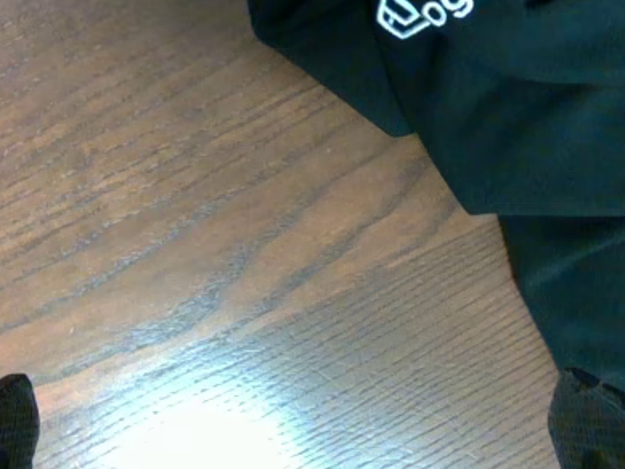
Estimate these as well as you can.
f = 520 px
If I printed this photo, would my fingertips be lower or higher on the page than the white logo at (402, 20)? The fingertips are lower in the photo.
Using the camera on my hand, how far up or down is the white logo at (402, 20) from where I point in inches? Nudge it 2.3 in up.
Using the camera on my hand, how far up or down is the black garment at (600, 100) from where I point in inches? Nudge it 1.2 in up.
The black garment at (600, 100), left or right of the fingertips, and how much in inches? Should be 4.8 in right.
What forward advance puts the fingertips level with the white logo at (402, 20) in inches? Around 5.6 in to go.
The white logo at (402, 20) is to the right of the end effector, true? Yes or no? Yes
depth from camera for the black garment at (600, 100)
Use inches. 8.1 in, roughly.
